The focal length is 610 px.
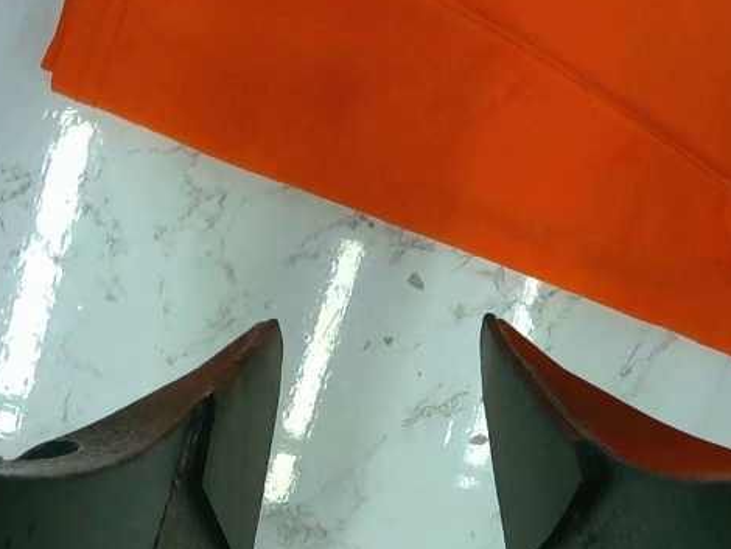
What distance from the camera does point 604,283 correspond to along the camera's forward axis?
34.2 cm

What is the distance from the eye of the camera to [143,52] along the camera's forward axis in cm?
24.3

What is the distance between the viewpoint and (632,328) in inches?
14.34

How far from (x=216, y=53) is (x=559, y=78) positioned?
17.0cm

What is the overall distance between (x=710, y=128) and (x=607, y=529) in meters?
0.347

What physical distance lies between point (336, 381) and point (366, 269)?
0.194 ft

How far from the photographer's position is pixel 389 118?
0.284 meters

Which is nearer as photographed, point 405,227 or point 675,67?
point 405,227

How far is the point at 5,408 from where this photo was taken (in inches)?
10.43

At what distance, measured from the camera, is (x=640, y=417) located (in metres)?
0.087

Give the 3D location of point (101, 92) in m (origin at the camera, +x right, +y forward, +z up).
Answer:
(-0.102, 0.236, 0.071)

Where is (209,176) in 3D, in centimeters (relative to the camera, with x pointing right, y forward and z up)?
(-6.9, 26.9, 4.3)

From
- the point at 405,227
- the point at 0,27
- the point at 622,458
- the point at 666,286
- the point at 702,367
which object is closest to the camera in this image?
the point at 622,458

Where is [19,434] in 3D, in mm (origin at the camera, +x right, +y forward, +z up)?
(-150, 269, -70)

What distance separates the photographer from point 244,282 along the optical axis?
11.19 inches

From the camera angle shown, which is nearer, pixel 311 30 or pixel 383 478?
pixel 311 30

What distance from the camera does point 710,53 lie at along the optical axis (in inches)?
13.09

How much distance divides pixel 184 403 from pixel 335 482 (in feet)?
0.810

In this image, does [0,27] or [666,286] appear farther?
[666,286]

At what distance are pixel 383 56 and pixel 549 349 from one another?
0.187 metres

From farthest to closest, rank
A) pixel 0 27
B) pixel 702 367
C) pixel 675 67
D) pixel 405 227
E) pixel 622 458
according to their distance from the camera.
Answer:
pixel 702 367 → pixel 675 67 → pixel 405 227 → pixel 0 27 → pixel 622 458

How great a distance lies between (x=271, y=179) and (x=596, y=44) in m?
0.183

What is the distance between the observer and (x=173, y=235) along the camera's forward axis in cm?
27.0
